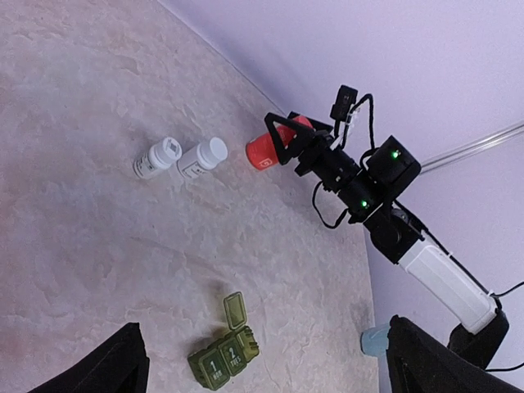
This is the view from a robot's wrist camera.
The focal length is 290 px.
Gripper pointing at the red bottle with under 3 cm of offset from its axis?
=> no
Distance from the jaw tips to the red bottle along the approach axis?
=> 38.4 cm
